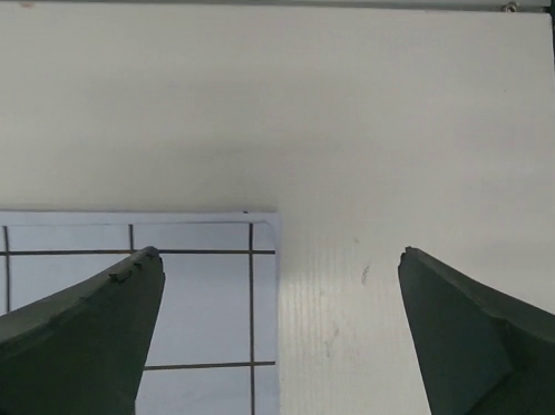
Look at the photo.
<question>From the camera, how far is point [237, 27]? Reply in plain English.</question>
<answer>The camera is separated from point [237, 27] by 32.3cm.</answer>
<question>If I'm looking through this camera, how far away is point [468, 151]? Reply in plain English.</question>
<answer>Looking through the camera, point [468, 151] is about 33.7cm away.</answer>
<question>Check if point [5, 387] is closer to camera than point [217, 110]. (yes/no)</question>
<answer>Yes.</answer>
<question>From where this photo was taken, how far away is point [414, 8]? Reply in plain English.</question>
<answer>Point [414, 8] has a depth from the camera of 34.0cm.</answer>
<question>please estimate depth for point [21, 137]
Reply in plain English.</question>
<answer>Measured from the camera, point [21, 137] is 30.4cm away.</answer>
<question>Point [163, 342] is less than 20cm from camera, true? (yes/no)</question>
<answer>No.</answer>
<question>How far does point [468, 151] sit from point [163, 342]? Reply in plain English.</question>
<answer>The vector from point [163, 342] to point [468, 151] has a length of 27.1cm.</answer>
